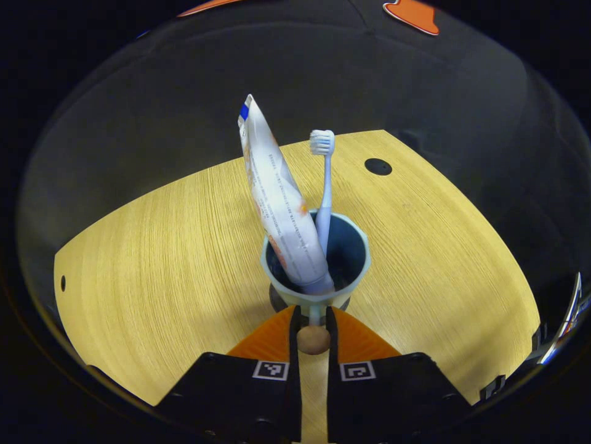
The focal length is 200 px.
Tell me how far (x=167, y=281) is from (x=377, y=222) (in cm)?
36.4

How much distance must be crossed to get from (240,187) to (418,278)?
1.172ft

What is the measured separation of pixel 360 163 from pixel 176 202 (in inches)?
15.76

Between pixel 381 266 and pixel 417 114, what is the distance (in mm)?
426

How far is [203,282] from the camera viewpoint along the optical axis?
25.7cm

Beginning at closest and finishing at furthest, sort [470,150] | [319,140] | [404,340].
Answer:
[319,140] → [404,340] → [470,150]

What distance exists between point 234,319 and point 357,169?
38.0 cm

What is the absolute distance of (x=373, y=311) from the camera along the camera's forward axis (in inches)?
8.73

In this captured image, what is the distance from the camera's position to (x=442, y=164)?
1.407 feet

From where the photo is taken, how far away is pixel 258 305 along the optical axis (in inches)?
9.36

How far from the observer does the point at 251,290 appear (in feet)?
0.82

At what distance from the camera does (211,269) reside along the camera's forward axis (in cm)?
27.0

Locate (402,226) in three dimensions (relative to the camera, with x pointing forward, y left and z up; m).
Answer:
(0.299, -0.180, -0.008)

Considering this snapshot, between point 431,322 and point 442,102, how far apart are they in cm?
52.5

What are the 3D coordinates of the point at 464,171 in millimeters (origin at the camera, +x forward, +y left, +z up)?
(420, -513, 185)

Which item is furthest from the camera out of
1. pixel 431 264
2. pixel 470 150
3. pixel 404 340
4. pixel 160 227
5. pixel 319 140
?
pixel 470 150

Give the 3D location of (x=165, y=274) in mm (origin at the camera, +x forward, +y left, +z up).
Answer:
(262, 215, -95)

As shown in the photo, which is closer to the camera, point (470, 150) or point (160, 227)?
point (160, 227)

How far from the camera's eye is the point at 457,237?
27.8cm

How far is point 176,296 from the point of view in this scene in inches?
9.50

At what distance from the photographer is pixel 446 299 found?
215mm

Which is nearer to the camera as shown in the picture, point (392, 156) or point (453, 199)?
point (453, 199)

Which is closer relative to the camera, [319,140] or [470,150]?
[319,140]
